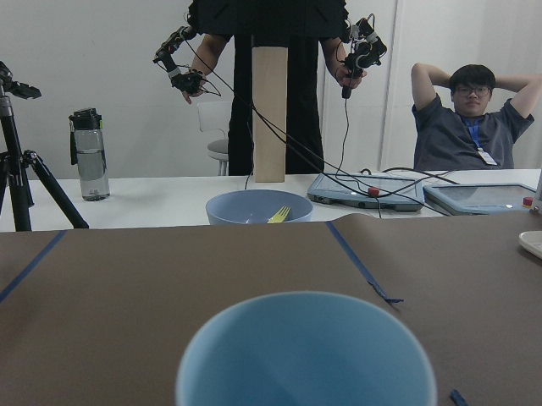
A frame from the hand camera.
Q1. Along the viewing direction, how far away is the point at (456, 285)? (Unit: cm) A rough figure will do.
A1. ~45 cm

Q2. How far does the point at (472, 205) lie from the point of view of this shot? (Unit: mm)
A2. ~948 mm

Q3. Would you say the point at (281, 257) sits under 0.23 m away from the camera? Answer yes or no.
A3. no

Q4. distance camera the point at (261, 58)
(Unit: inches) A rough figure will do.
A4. ~43 in

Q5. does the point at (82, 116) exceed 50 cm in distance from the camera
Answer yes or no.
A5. yes

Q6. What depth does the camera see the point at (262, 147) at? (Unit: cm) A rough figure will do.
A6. ~117 cm

